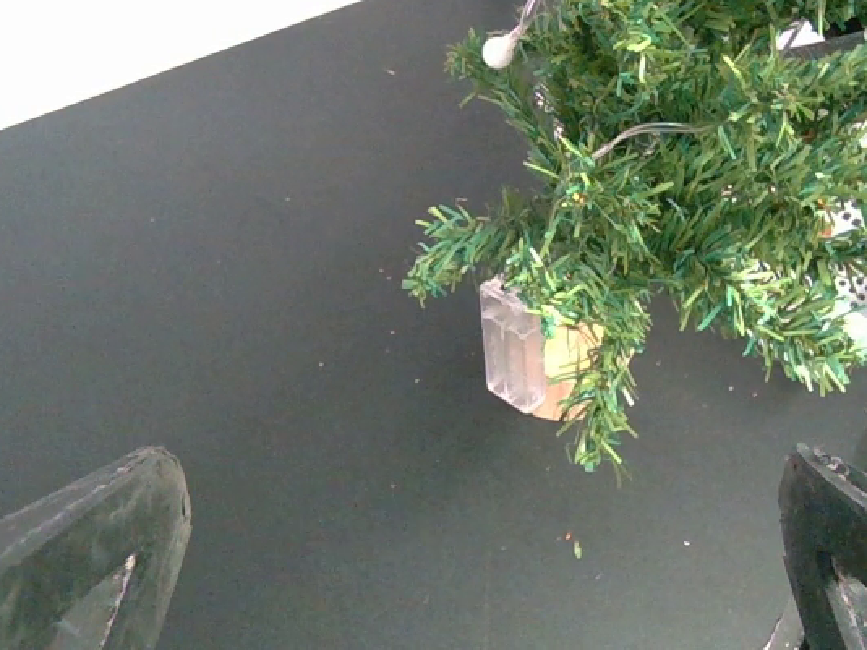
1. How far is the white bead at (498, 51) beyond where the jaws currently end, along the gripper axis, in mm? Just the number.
202
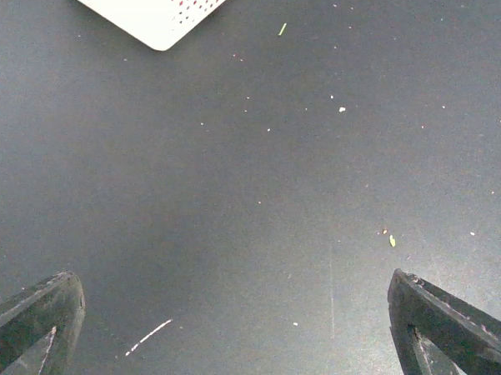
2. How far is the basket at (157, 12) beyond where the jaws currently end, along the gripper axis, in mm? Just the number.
273
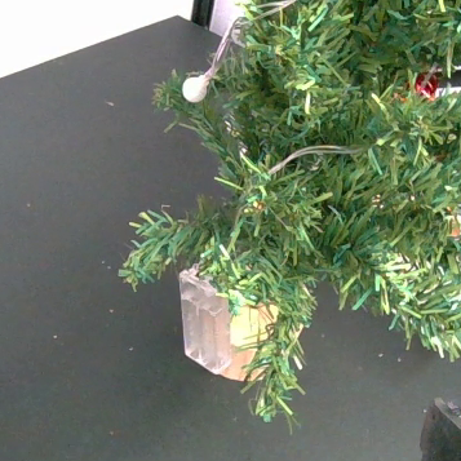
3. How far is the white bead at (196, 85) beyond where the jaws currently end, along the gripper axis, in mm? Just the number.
211
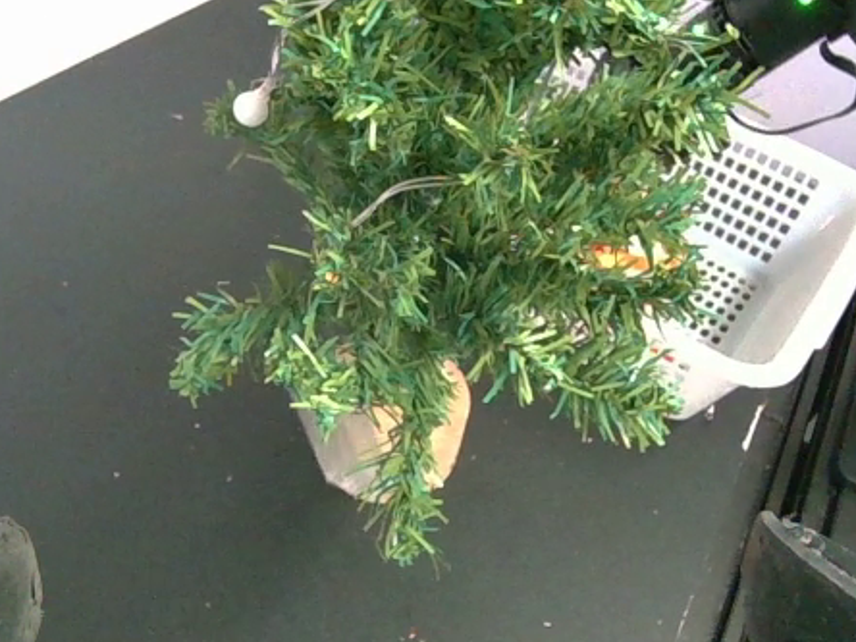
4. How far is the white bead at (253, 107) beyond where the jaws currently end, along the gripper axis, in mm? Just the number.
262
